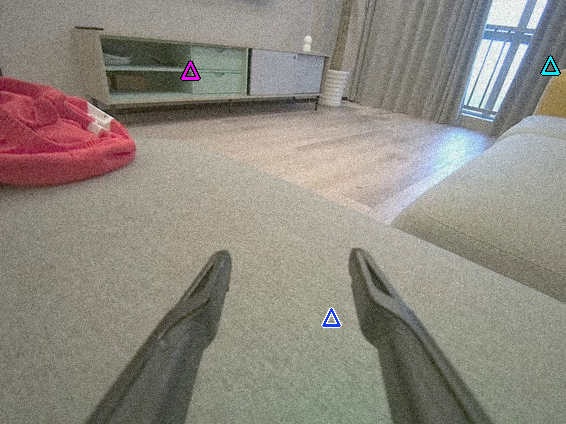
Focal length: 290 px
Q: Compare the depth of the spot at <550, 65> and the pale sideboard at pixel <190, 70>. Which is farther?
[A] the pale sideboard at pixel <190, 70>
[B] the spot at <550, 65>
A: [B]
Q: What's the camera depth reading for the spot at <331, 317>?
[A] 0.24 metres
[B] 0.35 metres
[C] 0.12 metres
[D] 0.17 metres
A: [D]
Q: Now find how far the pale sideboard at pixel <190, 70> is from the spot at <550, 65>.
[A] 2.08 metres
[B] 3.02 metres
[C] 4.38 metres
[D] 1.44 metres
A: [B]
